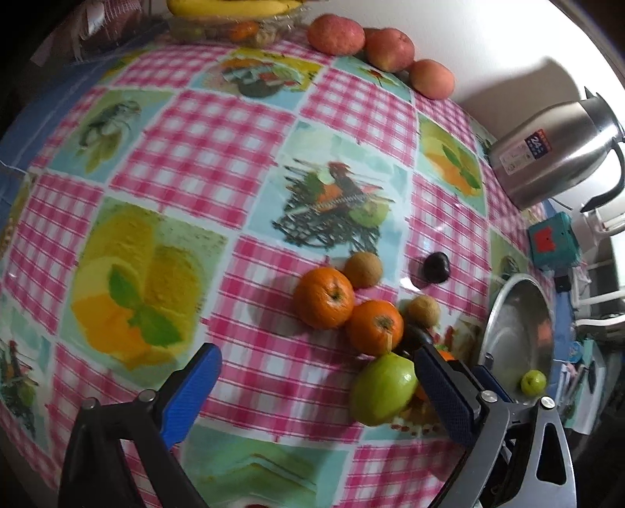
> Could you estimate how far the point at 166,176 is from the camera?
I'd say 14.2cm.
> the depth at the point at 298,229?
About 16.5cm from the camera.
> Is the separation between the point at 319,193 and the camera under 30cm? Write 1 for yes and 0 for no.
1
